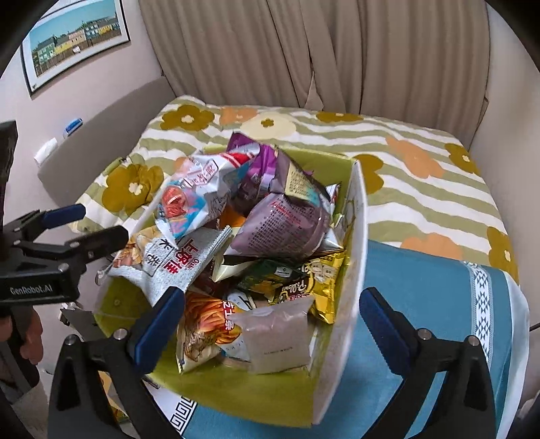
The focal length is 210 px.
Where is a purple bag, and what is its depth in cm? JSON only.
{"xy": [287, 224], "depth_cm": 18.8}
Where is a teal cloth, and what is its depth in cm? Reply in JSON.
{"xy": [432, 290], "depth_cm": 24.5}
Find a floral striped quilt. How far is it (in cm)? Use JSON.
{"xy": [430, 200], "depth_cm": 56.6}
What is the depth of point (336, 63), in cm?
84.7
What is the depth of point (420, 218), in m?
0.50
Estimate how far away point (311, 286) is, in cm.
20.6
